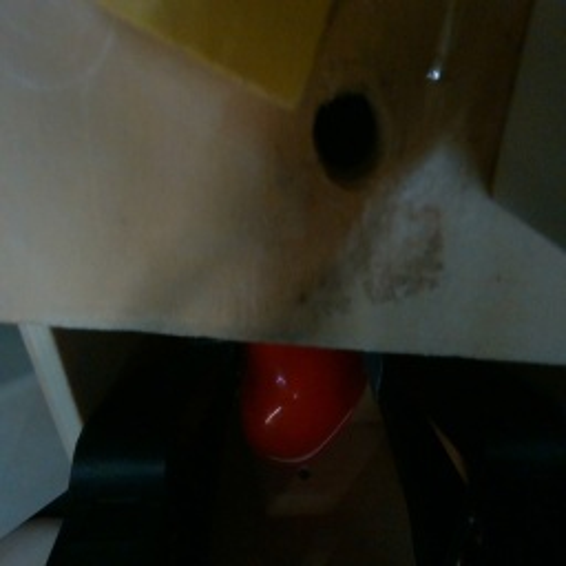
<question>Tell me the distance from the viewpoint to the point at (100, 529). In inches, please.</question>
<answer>about 2.6 inches</answer>
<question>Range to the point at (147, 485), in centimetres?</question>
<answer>about 7.0 centimetres</answer>
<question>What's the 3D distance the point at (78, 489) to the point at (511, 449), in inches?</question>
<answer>about 3.5 inches</answer>
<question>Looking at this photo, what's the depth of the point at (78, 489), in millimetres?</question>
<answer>about 70 millimetres</answer>
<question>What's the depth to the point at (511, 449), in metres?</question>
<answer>about 0.070 metres</answer>
